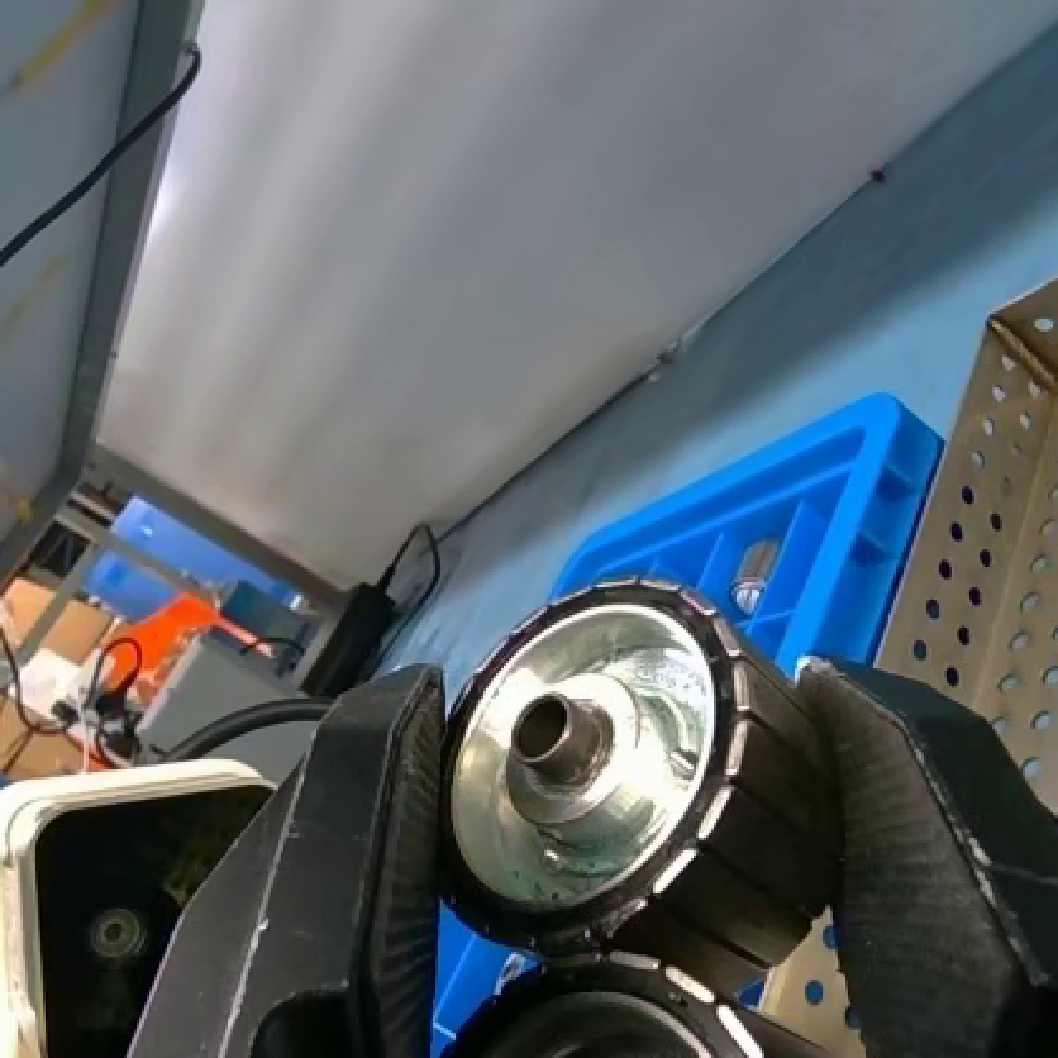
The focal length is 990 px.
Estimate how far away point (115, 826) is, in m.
0.154
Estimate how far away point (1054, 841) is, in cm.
6.4
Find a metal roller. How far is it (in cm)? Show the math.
Location: (636, 803)
Endpoints: (451, 737), (836, 814)
Apparent span = √((836 - 451)² + (814 - 737)²) = 393 px
Actual span ≈ 3.6 cm
Distance from the camera = focal length · actual span / apparent span = 990 · 3.6 / 393 = 9.1 cm
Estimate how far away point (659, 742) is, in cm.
8.6
